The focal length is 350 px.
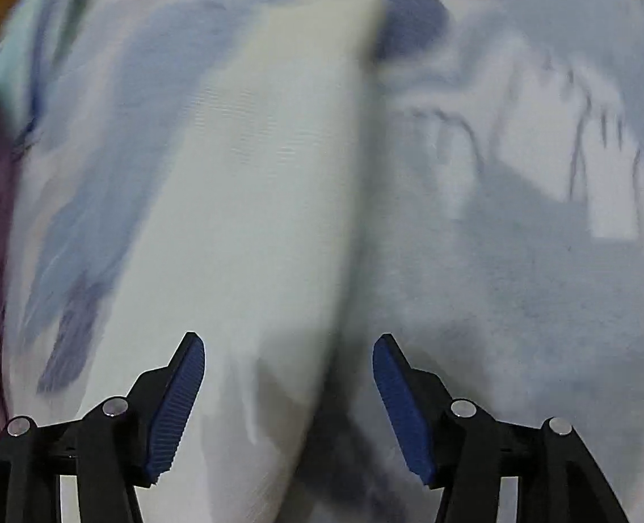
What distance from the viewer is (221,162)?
0.623ft

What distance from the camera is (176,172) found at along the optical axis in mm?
205

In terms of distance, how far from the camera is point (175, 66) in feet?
0.82

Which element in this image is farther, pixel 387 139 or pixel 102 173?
pixel 102 173

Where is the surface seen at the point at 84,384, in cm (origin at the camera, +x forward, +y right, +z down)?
(23.5, -19.9, 10.8)

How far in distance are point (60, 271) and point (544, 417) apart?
39.7 cm

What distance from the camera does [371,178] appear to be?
17.2 centimetres

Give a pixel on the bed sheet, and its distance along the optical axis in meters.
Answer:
(541, 223), 0.137 meters

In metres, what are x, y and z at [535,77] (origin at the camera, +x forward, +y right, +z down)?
(0.141, 0.115, -0.094)

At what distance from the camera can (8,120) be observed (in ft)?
1.25

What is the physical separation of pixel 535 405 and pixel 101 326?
29.1 centimetres

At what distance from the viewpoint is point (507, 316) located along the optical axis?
0.14 meters

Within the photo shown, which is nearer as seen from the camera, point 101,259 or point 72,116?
point 101,259

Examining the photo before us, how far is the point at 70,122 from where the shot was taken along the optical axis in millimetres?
330

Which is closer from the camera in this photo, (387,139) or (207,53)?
(387,139)

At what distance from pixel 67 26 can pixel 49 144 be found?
30.1 cm

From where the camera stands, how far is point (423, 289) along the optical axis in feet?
0.51

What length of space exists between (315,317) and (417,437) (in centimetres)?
8.3
